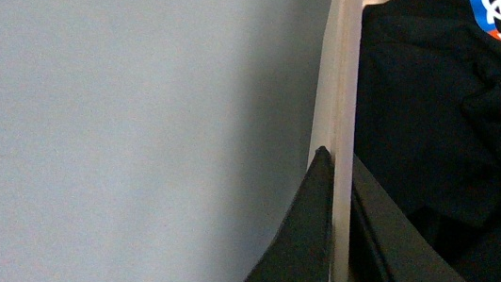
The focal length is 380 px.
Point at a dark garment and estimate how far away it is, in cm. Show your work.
Position in the image: (475, 133)
Endpoints: (475, 8), (475, 242)
Size in pixels = 242 - 8 = 234 px
Physical size ≈ 15.1 cm
Depth = focal length × physical size / size in pixels = 380 × 15.1 / 234 = 24.5 cm
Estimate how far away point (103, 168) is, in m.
0.274
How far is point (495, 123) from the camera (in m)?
0.244
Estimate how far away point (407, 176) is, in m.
0.234
